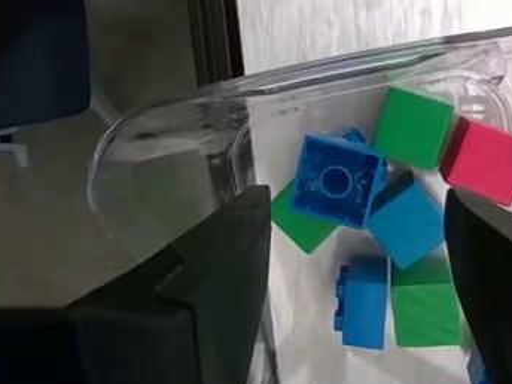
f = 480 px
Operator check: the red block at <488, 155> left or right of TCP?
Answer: Right, judging by the image.
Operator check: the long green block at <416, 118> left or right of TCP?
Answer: Right, judging by the image.
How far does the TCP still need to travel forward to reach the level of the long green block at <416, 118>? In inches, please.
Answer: Approx. 3.9 inches.
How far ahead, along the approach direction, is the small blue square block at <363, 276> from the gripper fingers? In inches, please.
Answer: Around 3.7 inches to go.
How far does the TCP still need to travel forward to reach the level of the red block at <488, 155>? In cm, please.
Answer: 9.8 centimeters more.
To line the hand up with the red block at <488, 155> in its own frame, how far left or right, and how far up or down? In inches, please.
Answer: Move 2.5 inches right and 1.2 inches down.
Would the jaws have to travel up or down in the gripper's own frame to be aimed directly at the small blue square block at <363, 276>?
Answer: It's down in the gripper's frame.
